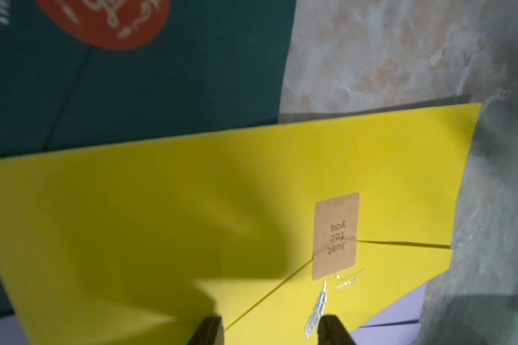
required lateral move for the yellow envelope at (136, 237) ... left
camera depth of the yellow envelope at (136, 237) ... 0.082 m
